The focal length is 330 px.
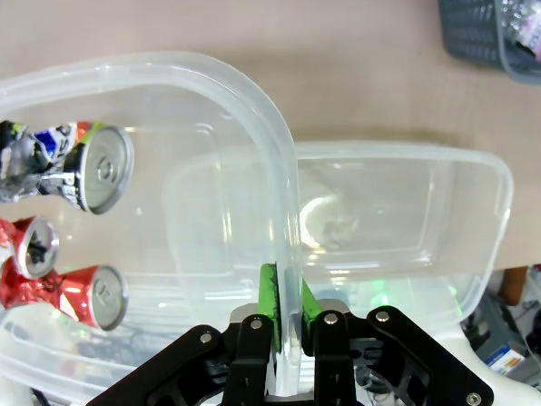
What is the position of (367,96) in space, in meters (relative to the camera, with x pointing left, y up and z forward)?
(-0.101, 0.111, 0.323)

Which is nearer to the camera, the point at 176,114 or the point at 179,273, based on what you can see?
the point at 176,114

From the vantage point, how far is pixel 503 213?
26.7cm

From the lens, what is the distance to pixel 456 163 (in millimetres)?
345

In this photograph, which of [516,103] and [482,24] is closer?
[482,24]

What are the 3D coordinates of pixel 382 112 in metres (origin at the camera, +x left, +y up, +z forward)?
(-0.119, 0.097, 0.329)

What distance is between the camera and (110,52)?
1.016ft

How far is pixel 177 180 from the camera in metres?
0.34

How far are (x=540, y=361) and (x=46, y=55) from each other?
283.1 centimetres

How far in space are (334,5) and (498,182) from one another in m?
0.24

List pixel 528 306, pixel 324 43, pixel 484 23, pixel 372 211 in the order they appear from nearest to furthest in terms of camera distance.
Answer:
pixel 484 23
pixel 324 43
pixel 372 211
pixel 528 306

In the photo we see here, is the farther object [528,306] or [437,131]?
[528,306]

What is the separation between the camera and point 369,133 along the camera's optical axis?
0.34 meters

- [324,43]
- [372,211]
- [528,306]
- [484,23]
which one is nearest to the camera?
[484,23]

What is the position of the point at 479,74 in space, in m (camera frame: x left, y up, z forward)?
(-0.234, 0.145, 0.299)

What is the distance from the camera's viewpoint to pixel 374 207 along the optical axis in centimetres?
37.7

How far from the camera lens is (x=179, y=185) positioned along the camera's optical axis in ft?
1.14

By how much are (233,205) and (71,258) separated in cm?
26.0

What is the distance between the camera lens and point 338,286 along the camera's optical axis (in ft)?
1.40

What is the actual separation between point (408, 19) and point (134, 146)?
0.32m

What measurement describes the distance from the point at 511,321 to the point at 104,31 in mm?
1984

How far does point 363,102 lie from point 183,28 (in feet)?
0.67

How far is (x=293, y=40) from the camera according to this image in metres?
0.30
